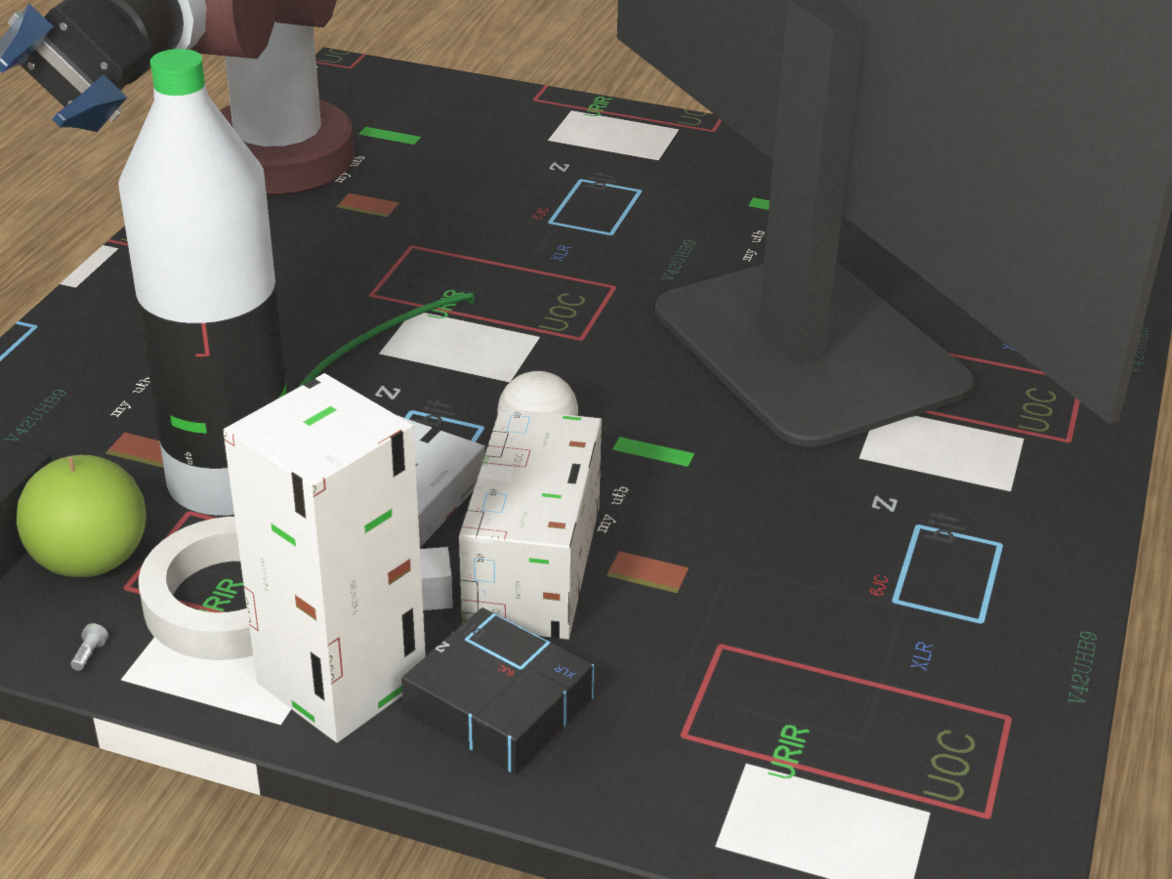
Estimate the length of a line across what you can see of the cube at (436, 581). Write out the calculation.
True size ≈ 3.8 cm
Edges: (434, 548), (438, 609)
Apparent size = √((438 - 434)² + (609 - 548)²) = 61 px
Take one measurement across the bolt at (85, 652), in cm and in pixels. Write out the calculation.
True size ≈ 3.1 cm
Edges: (77, 669), (99, 625)
Apparent size = √((99 - 77)² + (669 - 625)²) = 49 px
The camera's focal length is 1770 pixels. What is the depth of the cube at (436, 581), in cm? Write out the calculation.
Distance = focal length × true size / apparent size = 1770 × 3.8 / 61 = 110.3 cm
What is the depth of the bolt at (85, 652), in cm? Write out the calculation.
Distance = focal length × true size / apparent size = 1770 × 3.1 / 49 = 112.0 cm
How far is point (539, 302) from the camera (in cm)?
141.0
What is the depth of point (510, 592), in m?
1.08
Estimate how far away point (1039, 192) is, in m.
1.07
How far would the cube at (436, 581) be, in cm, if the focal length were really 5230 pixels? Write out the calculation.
Distance = focal length × true size / apparent size = 5230 × 3.8 / 61 = 325.8 cm
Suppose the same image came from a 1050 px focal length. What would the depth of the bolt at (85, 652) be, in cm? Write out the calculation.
Distance = focal length × true size / apparent size = 1050 × 3.1 / 49 = 66.4 cm
